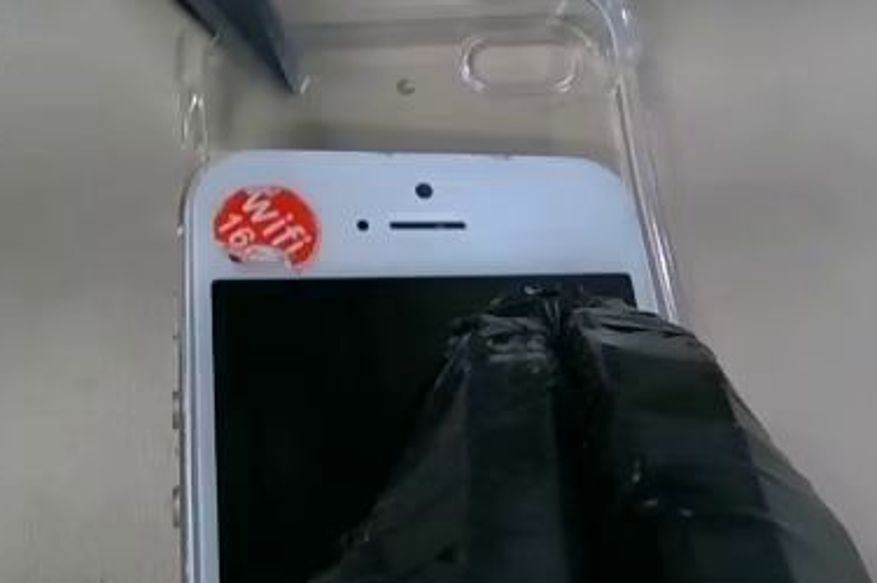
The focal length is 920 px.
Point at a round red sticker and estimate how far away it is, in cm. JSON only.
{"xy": [267, 222], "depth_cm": 10.2}
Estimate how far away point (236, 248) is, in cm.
10.0
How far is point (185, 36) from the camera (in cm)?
11.9
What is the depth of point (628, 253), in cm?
11.1
